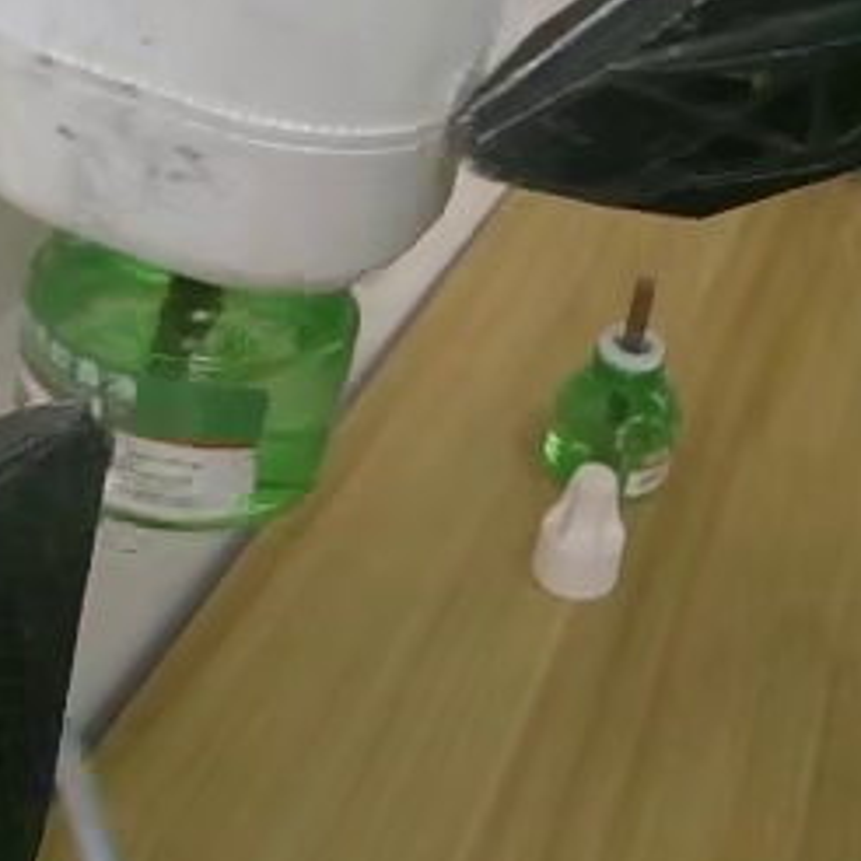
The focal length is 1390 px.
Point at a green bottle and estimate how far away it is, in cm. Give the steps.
Position in the image: (211, 379)
Edge pixels: (22, 362), (331, 426)
Apparent size = √((331 − 22)² + (426 − 362)²) = 316 px
Real size ≈ 4.0 cm
Depth = focal length × real size / apparent size = 1390 × 4.0 / 316 = 17.6 cm
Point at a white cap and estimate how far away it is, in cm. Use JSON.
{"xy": [586, 537], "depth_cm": 39.3}
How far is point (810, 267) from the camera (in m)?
0.59
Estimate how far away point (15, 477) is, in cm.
8.3
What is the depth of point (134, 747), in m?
0.35
